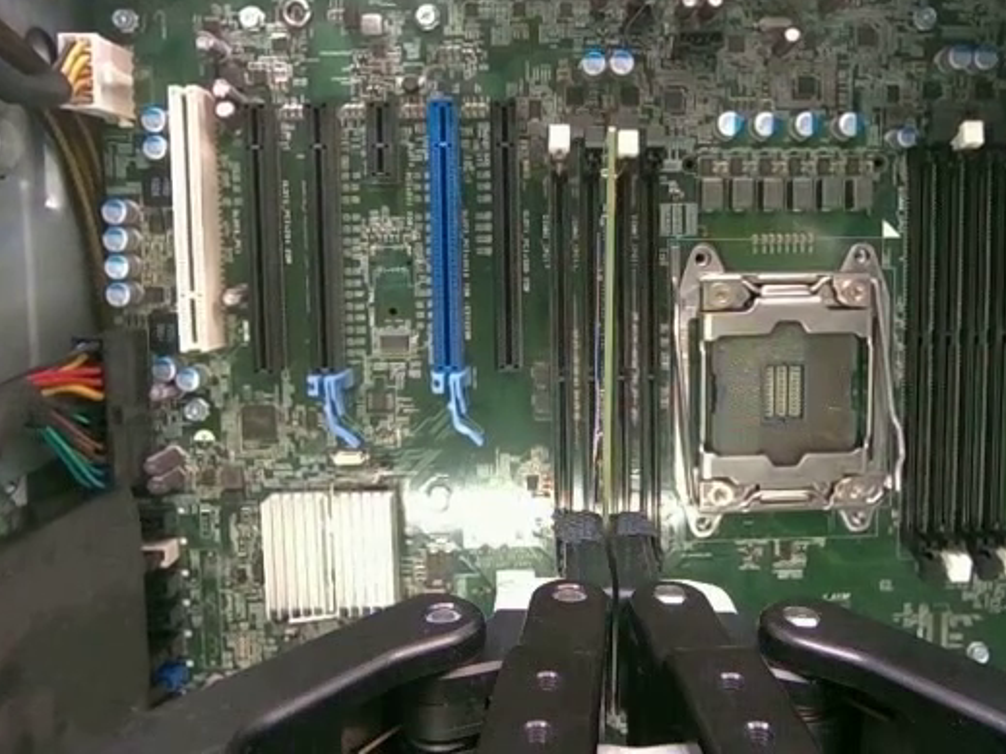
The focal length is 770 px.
Query: What width must the gripper clear to close on the finned silver heatsink?
a: 4.6 centimeters
b: 8.9 centimeters
c: 2.4 centimeters
d: 1.2 centimeters
Result: a
Query: Depth of the ram from the viewer?
a: 26.3 centimeters
b: 12.7 centimeters
c: 6.2 centimeters
d: 3.0 centimeters
Result: a
Query: Estimate the distance that separates the ram near x=609, y=328 and the motherboard near x=402, y=309.
a: 7.2 centimeters
b: 5.0 centimeters
Result: a
Query: What is the distance between the finned silver heatsink near x=334, y=551 and the open processor socket near x=789, y=388, measured point to point?
a: 11.2 centimeters
b: 25.3 centimeters
c: 16.8 centimeters
d: 38.1 centimeters
Result: c
